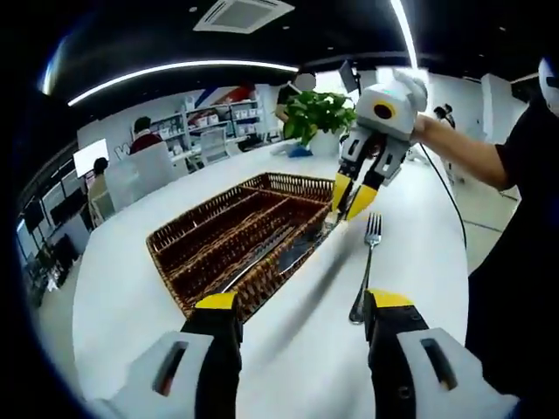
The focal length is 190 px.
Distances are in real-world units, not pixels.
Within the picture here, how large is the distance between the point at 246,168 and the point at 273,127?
15.567 ft

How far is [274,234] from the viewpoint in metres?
0.313

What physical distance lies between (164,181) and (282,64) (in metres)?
4.339

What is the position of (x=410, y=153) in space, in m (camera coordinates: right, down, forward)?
(0.480, -0.265, 0.648)

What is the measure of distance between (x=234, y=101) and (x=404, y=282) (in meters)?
5.079

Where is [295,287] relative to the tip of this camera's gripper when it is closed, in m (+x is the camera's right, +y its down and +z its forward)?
(0.001, 0.040, 0.095)

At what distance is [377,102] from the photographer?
16.3 cm

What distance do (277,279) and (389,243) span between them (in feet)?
0.595

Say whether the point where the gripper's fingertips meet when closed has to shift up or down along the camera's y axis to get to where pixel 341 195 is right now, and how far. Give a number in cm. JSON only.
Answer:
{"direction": "up", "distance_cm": 7.4}

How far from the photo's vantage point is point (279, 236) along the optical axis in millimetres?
306

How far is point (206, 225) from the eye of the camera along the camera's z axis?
0.973ft

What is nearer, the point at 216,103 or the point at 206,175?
the point at 206,175

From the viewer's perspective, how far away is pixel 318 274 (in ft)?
0.771

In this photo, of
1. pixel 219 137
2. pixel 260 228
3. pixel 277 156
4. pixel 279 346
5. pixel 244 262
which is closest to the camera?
pixel 279 346

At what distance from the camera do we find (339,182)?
0.217 metres

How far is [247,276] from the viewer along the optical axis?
0.177 meters

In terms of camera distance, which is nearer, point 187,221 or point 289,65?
point 187,221

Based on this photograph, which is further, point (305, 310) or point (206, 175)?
point (206, 175)

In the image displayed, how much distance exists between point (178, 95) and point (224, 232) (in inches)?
176.34

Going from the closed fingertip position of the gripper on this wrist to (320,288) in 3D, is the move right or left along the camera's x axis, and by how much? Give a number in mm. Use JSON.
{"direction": "right", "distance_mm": 32}

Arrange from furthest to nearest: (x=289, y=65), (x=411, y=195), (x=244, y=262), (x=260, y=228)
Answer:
1. (x=289, y=65)
2. (x=411, y=195)
3. (x=260, y=228)
4. (x=244, y=262)

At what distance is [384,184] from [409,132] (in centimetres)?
7.5

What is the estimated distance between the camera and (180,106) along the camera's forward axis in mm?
2983

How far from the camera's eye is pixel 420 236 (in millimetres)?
264

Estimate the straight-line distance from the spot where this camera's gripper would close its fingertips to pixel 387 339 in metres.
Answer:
0.077

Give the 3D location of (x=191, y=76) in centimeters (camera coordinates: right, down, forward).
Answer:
(-226.4, -299.1, 262.8)

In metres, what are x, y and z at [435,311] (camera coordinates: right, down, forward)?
(0.160, 0.111, 0.148)
